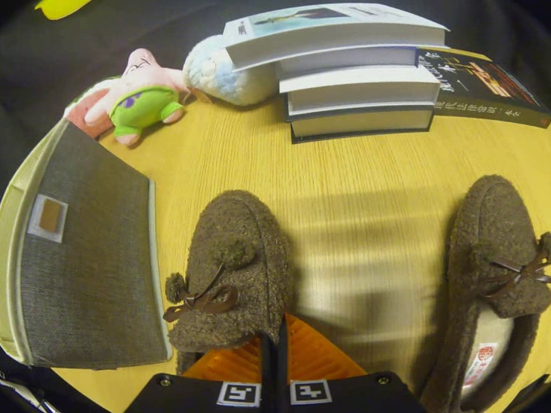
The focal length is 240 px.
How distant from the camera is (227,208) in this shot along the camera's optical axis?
0.521 feet

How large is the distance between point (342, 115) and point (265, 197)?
0.130 m

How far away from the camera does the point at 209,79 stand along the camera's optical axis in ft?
0.948

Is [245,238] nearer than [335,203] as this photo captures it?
Yes

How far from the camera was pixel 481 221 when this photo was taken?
0.126 metres

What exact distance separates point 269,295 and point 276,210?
0.130m

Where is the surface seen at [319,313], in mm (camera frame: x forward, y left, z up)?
(184, -37, -102)

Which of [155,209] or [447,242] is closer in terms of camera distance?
[447,242]

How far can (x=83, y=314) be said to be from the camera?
12.7 cm

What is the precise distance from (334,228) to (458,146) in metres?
0.187

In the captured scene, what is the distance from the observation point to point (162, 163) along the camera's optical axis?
0.337 m

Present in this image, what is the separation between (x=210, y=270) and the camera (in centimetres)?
12.9

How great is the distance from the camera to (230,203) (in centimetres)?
16.1

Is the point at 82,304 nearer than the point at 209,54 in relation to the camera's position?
Yes

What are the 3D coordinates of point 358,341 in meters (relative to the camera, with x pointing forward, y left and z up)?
(0.162, -0.068, -0.125)

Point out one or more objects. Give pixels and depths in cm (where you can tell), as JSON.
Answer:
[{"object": "dark-covered book", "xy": [487, 89]}, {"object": "pale yellow wooden tabletop", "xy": [360, 189], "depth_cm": 22.6}]

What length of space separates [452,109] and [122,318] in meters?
0.446

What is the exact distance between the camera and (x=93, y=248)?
17.2cm
